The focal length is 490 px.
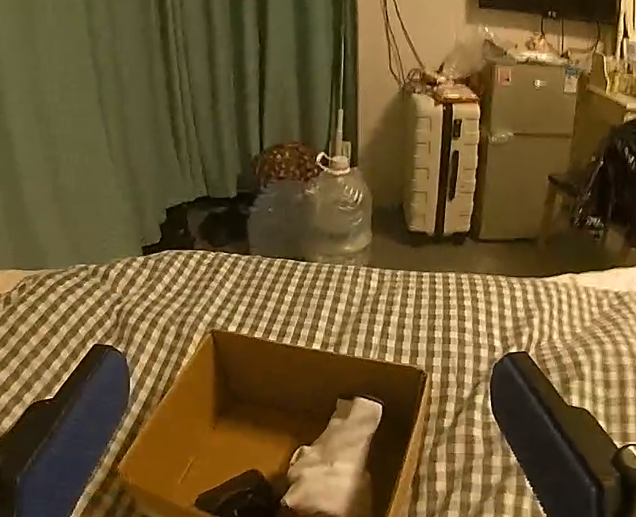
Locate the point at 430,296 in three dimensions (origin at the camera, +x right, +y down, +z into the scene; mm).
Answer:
(146, 51, 624)

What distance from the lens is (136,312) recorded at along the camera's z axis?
1.913 ft

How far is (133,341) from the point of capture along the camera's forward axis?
0.548 m

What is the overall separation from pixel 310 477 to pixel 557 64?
73.59 inches

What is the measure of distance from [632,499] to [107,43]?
183.6 cm

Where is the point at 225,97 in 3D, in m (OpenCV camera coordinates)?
(-0.442, -0.759, 2.212)

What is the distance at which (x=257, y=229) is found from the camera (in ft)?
6.480

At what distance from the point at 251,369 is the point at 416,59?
1926mm

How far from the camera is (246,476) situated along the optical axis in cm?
42.1

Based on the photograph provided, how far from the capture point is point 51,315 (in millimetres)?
504

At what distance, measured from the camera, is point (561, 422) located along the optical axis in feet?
0.302

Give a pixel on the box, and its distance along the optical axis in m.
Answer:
(162, 454), 0.403 m

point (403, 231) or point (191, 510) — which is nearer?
point (191, 510)

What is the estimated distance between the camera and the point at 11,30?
0.969m

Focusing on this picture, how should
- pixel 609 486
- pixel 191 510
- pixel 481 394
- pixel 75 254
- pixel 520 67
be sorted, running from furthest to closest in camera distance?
1. pixel 520 67
2. pixel 75 254
3. pixel 481 394
4. pixel 191 510
5. pixel 609 486

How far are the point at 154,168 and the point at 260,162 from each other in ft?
1.729

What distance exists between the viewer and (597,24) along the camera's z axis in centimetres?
184.8

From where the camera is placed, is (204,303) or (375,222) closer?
(204,303)
